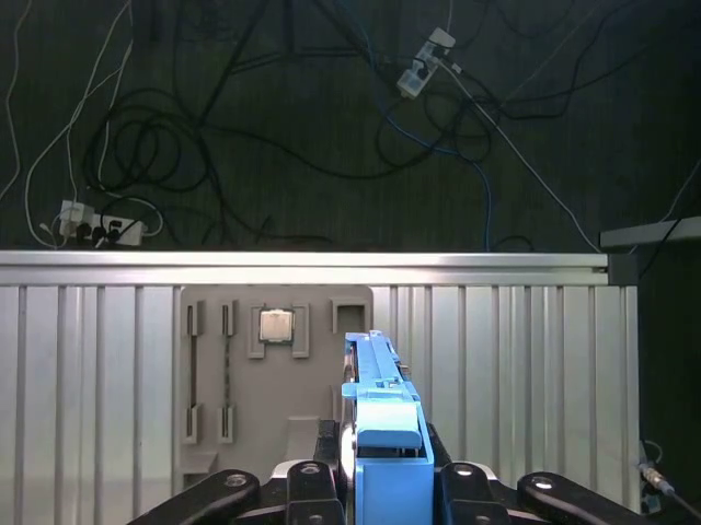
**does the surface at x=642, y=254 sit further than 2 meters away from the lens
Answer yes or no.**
no

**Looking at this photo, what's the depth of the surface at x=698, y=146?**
roughly 1.42 meters

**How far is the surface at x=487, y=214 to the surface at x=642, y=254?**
roughly 0.52 meters

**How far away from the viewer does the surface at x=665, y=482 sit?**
roughly 0.49 meters

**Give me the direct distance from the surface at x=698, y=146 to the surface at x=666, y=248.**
roughly 0.36 meters

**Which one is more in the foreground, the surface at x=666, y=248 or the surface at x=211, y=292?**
the surface at x=211, y=292

